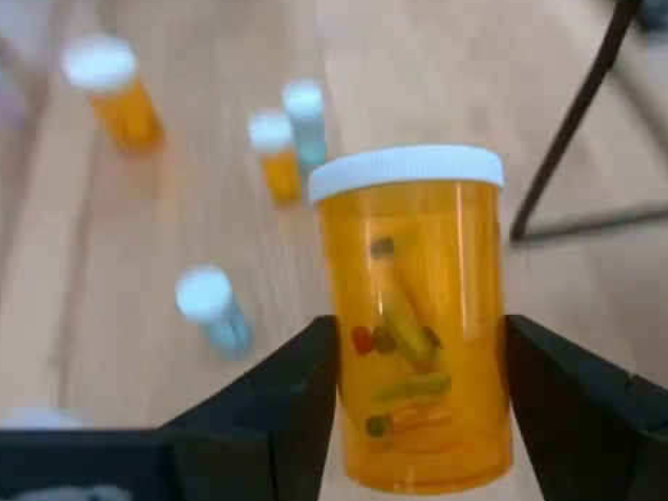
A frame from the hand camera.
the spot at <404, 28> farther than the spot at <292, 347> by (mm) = 356
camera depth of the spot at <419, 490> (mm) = 87
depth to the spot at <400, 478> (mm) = 88
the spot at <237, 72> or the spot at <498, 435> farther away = spot at <237, 72>
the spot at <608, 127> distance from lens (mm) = 359
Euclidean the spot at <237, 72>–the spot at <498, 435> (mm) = 400
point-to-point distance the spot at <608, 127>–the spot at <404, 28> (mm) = 208
